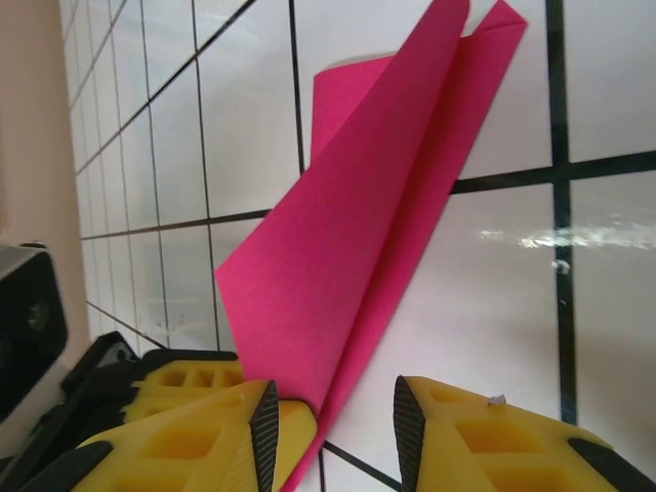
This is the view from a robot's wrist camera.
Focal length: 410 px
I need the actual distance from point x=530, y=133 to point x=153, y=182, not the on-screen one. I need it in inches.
11.8

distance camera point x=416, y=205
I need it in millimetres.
121

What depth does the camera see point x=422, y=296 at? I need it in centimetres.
12.5

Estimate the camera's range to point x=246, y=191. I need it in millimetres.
207

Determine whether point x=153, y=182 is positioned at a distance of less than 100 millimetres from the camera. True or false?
False

